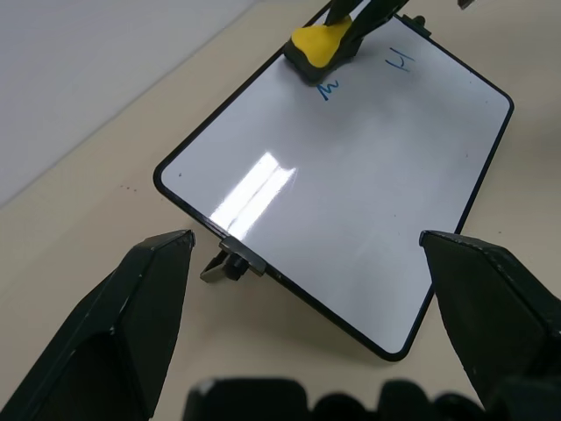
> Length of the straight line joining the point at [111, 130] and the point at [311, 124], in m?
0.177
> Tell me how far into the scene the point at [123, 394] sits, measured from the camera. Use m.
0.065
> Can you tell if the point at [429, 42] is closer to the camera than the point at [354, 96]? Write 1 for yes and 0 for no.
0
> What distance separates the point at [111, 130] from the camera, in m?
0.289
